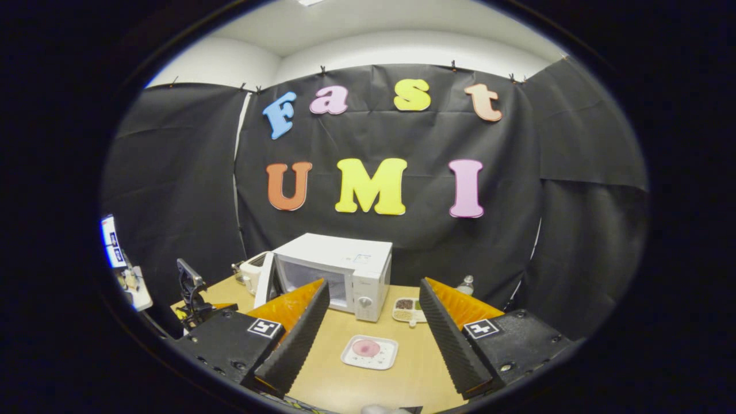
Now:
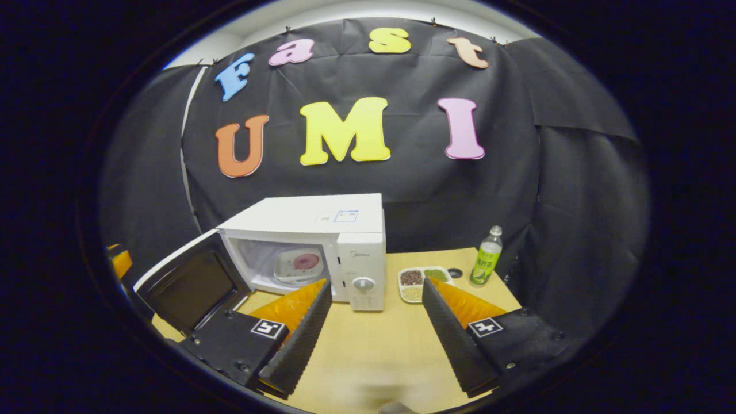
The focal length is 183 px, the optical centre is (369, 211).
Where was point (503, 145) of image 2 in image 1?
[505, 201]
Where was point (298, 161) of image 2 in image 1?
[333, 207]
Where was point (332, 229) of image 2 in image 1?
[350, 266]
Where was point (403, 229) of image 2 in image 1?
[406, 269]
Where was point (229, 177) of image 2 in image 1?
[277, 209]
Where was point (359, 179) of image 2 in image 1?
[379, 226]
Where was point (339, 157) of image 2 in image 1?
[365, 209]
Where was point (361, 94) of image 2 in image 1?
[386, 154]
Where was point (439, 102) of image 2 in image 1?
[450, 164]
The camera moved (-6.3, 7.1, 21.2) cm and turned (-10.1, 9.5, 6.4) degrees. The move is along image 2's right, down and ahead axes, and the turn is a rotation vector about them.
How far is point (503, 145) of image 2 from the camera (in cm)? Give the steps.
Same point in image 1: (505, 201)
Lens distortion: too large to triangulate
Estimated depth ≈ 60.3 cm
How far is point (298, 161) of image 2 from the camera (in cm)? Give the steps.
Same point in image 1: (333, 207)
Lens distortion: too large to triangulate
Estimated depth ≈ 66.7 cm
